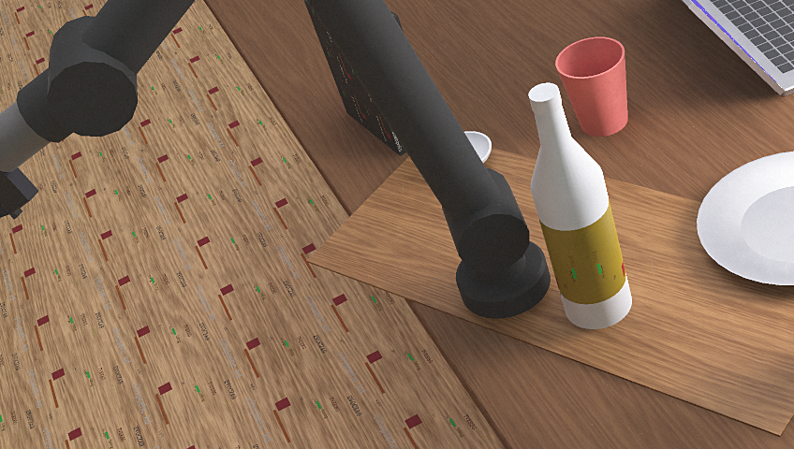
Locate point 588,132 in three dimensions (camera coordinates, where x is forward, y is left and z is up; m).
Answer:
(1.683, -0.250, 0.121)

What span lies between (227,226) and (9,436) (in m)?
0.72

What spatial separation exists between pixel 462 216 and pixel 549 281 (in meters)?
0.16

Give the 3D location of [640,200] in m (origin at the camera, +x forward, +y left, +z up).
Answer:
(1.559, -0.296, 0.029)

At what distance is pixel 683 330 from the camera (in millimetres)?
1385

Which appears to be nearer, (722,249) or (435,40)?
(722,249)

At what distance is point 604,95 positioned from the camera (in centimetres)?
162.5

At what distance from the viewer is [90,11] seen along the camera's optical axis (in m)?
4.25

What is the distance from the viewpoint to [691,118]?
65.10 inches

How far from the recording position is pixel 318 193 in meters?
3.15

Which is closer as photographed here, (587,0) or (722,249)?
(722,249)

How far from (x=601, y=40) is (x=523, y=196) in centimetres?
23.0

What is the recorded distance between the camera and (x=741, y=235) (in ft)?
4.79

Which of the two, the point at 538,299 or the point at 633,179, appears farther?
the point at 633,179

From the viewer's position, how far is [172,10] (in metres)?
1.18

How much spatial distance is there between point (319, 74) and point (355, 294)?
0.93 m

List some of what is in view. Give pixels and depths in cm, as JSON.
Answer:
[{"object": "bottle", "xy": [576, 220], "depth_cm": 131.9}]

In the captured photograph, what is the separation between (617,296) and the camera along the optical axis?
4.598ft
